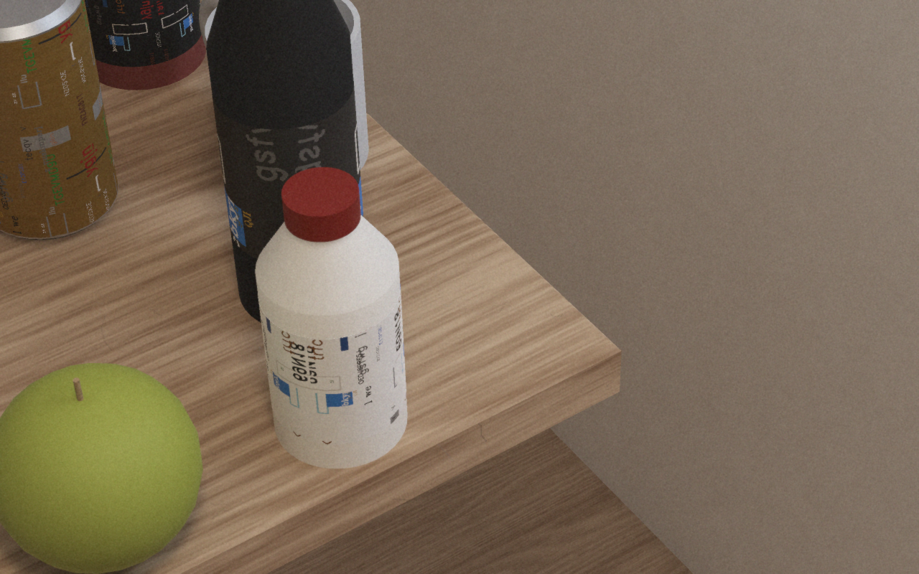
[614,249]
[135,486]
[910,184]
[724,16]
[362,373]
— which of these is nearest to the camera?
[135,486]

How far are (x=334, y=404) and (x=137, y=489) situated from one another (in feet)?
0.311

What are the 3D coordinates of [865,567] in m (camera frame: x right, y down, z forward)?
(0.285, 0.197, 1.337)

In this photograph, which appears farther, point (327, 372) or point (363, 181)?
point (363, 181)

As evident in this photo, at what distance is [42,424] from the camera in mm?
719

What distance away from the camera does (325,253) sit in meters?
0.736

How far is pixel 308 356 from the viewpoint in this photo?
75.7 cm

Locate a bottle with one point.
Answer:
[332, 326]

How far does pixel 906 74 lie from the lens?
42.86 inches

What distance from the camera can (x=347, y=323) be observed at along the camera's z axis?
2.446ft

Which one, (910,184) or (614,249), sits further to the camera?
(614,249)

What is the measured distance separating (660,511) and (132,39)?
2.454 ft

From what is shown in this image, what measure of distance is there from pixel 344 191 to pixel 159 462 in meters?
0.125

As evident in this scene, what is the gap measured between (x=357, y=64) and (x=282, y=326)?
0.659 feet

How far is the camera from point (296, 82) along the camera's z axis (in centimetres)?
77.1

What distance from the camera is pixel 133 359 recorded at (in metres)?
0.852

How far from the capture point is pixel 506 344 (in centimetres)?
85.3

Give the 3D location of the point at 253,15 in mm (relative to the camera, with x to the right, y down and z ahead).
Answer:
(-82, -108, 760)
